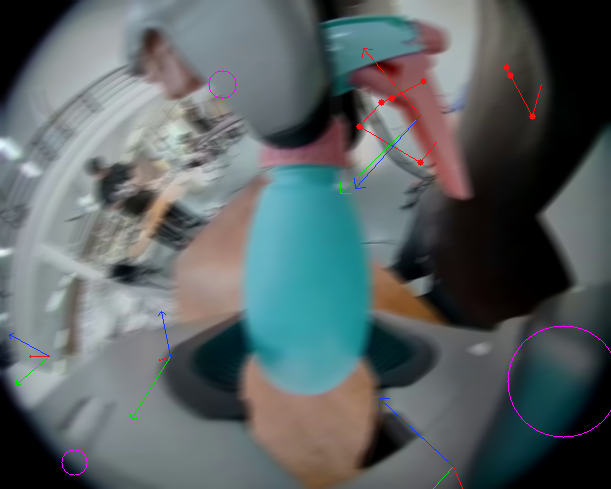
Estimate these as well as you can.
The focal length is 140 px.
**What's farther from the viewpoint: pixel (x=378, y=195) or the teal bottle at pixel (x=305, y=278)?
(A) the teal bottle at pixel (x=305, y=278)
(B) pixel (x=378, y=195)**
(B) pixel (x=378, y=195)

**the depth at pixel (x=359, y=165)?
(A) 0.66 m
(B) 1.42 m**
(B) 1.42 m

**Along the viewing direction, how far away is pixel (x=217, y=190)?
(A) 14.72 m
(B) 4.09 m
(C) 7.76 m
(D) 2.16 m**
(D) 2.16 m

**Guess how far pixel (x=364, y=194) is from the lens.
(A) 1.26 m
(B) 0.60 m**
(A) 1.26 m

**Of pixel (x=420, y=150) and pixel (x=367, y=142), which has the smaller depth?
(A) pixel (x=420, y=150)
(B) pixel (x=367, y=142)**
(A) pixel (x=420, y=150)

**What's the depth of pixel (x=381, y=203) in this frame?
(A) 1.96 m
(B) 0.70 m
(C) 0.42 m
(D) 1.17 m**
(D) 1.17 m

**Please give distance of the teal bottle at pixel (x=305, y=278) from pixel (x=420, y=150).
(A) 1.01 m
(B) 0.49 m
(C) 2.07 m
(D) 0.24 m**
(C) 2.07 m

